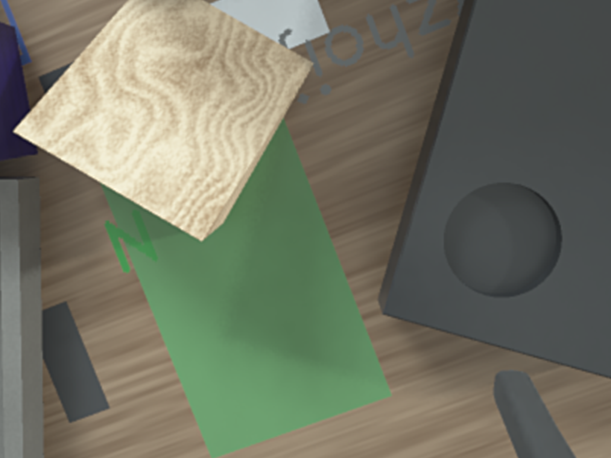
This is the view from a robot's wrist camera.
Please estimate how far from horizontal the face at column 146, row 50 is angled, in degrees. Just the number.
39
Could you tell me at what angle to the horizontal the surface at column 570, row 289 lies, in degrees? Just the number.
0
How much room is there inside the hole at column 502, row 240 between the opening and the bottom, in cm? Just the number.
0.4
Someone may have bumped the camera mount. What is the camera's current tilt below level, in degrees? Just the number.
84
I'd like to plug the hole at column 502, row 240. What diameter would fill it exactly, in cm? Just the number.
2.5
